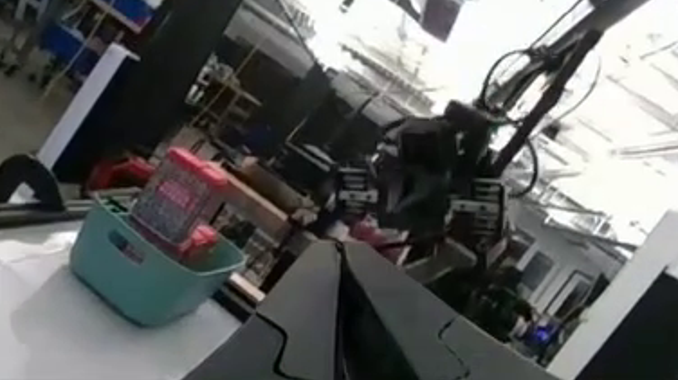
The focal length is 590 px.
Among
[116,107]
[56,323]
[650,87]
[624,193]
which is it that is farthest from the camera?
[624,193]

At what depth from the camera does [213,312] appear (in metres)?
0.730

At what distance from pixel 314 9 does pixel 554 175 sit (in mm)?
2245

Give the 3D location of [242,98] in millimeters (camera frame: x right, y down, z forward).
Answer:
(-798, -755, 4726)

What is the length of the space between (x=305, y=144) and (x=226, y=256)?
2.900 meters

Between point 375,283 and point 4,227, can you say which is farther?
point 4,227

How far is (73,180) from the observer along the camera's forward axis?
311.2 cm

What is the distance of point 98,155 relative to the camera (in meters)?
3.186

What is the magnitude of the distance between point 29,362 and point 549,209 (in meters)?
4.543

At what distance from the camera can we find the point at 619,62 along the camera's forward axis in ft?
12.846

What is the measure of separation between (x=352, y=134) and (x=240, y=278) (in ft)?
9.535

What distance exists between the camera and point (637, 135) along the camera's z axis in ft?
14.075

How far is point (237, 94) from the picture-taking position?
15.507 feet

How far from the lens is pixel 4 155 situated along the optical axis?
3.084 metres

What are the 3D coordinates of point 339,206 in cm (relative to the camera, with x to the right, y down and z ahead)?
(-0.1, 1.8, 66.4)

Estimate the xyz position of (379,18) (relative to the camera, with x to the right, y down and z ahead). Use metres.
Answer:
(0.309, -1.346, 4.583)

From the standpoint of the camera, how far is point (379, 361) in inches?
3.02

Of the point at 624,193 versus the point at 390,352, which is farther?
the point at 624,193

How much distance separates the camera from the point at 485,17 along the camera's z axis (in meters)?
4.470

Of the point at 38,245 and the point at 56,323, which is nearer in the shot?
the point at 56,323

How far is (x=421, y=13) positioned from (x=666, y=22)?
173.6 centimetres

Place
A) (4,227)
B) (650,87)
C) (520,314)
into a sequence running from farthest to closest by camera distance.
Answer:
(650,87)
(520,314)
(4,227)

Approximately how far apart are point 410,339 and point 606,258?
488.3 centimetres
